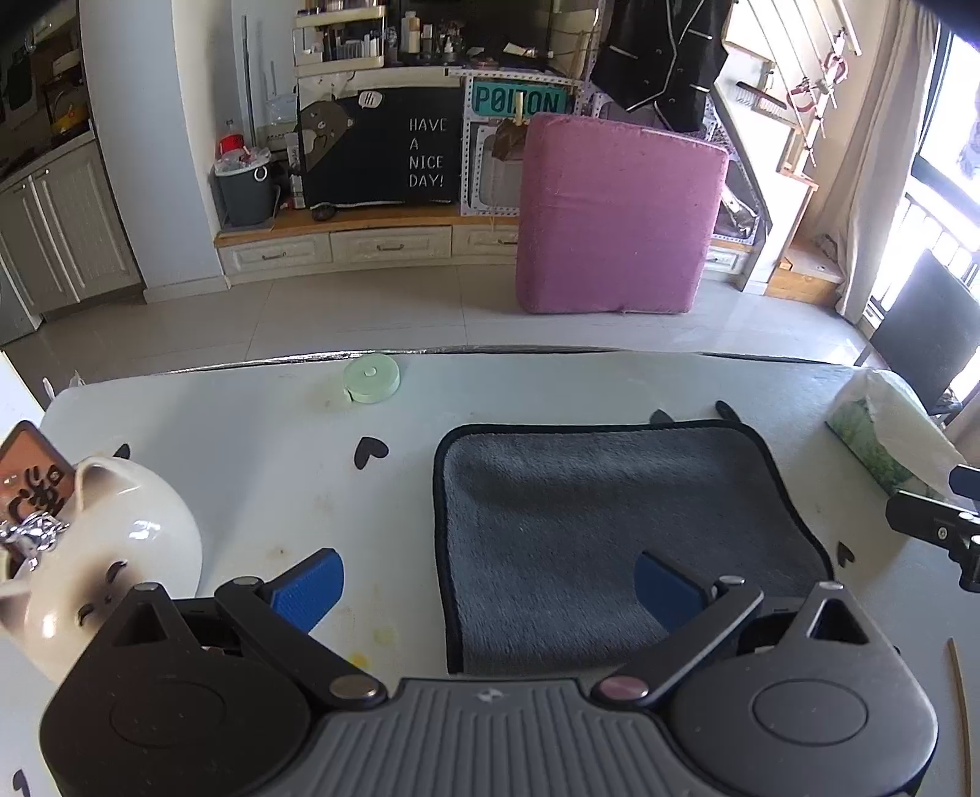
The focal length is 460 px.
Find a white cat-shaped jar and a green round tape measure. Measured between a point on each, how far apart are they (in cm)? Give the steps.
White cat-shaped jar: pixel (105, 552), depth ≈ 19.0 cm
Green round tape measure: pixel (372, 381), depth ≈ 38.7 cm
Difference across the image ≈ 17.0 cm
Depth difference = 38.7 - 19.0 = 19.7 cm
Distance = √(difference across the image² + depth difference²) = √(17.0² + 19.7²) = 26.0 cm
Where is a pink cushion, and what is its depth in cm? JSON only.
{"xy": [619, 215], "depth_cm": 139.0}
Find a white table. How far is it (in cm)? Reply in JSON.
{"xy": [258, 466], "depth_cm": 33.9}
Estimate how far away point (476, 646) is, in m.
0.244
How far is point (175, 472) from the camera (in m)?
0.328
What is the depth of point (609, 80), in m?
1.147
